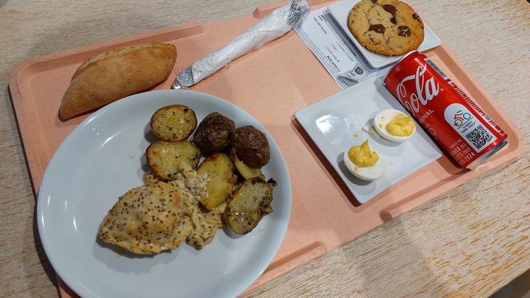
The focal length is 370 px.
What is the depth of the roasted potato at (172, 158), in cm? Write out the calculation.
Edge pixels: (146, 158), (200, 158)
Physical span ≈ 5.0 cm
Apparent span = 200 - 146 = 54 px
Depth = focal length · physical span / apparent span = 370 · 5.0 / 54 = 34.3 cm
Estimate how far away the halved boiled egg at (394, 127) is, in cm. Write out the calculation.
Edge pixels: (373, 125), (415, 125)
Physical span ≈ 4.8 cm
Apparent span = 415 - 373 = 42 px
Depth = focal length · physical span / apparent span = 370 · 4.8 / 42 = 42.3 cm
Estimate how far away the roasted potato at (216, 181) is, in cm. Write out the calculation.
Edge pixels: (216, 153), (216, 207)
Physical span ≈ 4.9 cm
Apparent span = 207 - 153 = 54 px
Depth = focal length · physical span / apparent span = 370 · 4.9 / 54 = 33.6 cm
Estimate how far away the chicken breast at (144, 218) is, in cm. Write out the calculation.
Edge pixels: (99, 228), (189, 228)
Physical span ≈ 7.4 cm
Apparent span = 189 - 99 = 90 px
Depth = focal length · physical span / apparent span = 370 · 7.4 / 90 = 30.4 cm
